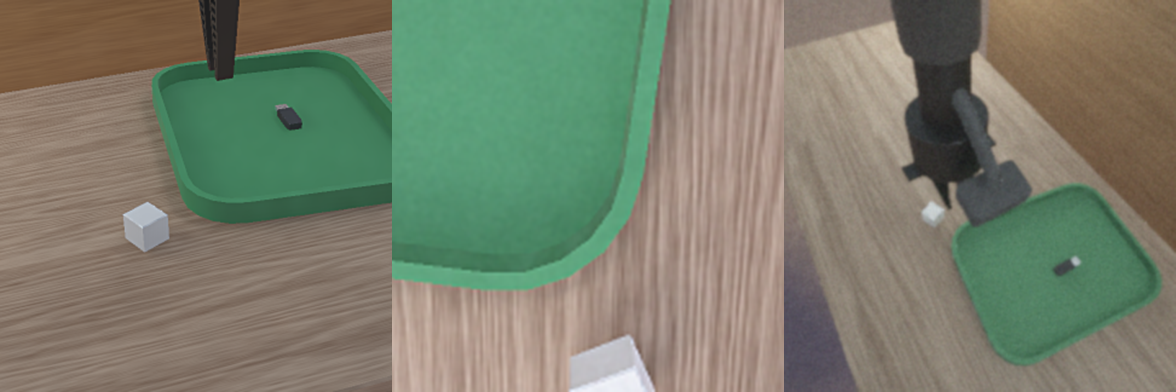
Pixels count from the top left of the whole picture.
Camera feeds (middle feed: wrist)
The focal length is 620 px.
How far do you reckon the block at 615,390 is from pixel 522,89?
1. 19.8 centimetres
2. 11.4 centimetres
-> 2
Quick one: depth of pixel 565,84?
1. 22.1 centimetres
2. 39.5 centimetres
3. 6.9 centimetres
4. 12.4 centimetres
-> 1
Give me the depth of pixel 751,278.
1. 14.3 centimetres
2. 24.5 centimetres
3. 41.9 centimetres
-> 2
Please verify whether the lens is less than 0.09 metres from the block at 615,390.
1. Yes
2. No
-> 2
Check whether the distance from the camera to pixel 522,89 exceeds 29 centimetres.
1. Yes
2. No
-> 2
